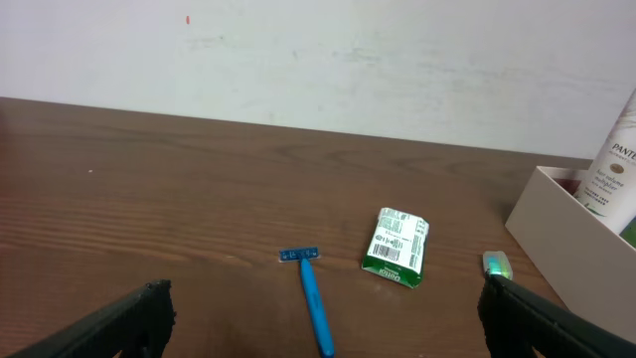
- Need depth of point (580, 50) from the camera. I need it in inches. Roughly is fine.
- 22 inches
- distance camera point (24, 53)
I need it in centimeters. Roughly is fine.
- 55 centimeters
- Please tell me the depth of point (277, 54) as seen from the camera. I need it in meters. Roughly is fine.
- 0.55 meters
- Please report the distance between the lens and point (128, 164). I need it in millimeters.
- 448 millimeters
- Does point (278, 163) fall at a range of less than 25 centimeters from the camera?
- nope
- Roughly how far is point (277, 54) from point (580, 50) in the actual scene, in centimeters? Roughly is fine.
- 52 centimeters
